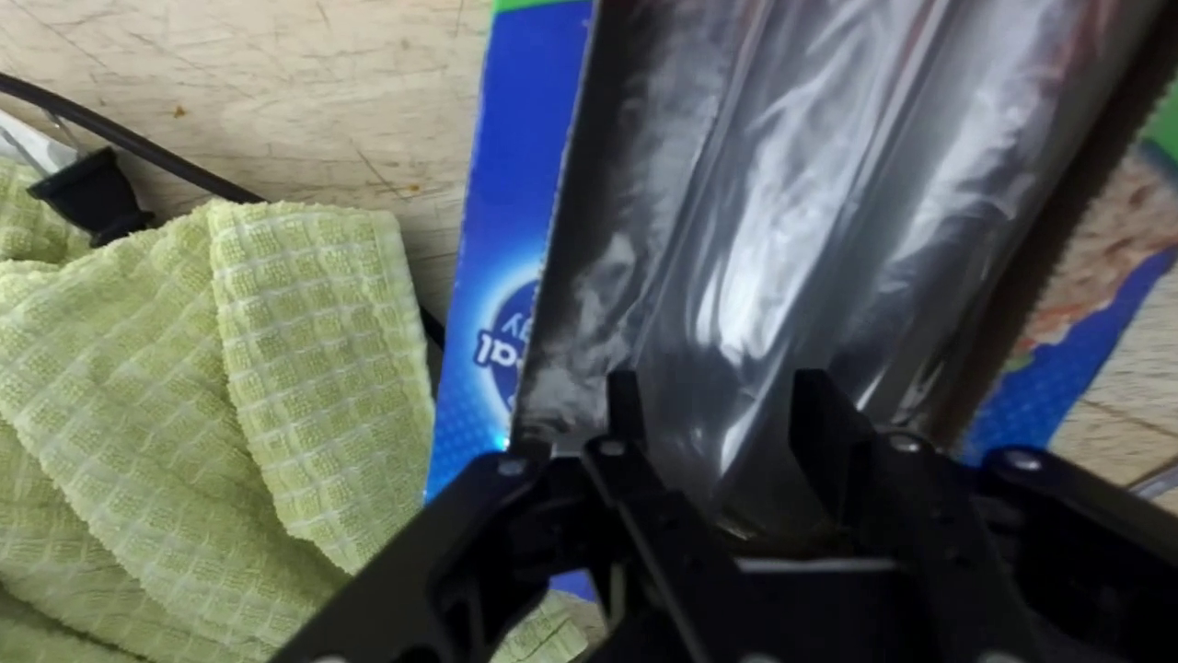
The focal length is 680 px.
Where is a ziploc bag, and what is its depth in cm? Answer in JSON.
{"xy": [824, 145], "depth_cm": 13.4}
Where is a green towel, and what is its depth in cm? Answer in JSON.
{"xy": [218, 406], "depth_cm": 22.1}
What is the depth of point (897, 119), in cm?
13.0
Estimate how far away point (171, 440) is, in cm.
21.5
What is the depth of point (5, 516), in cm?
19.7
